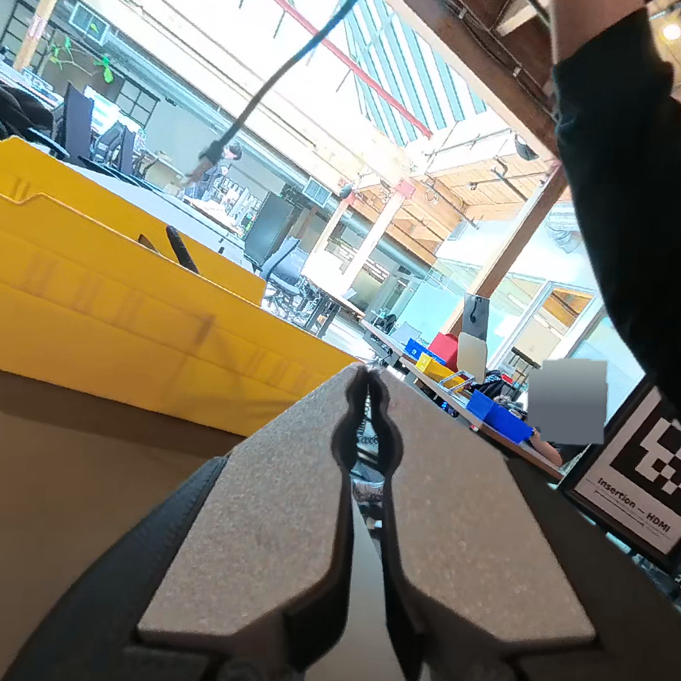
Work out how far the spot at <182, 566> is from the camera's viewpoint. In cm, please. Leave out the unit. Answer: 7.0
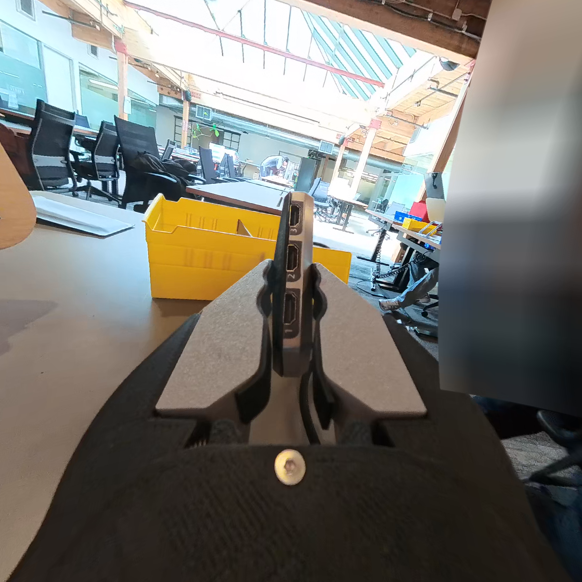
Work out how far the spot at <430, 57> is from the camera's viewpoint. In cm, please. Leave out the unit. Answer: 409.6
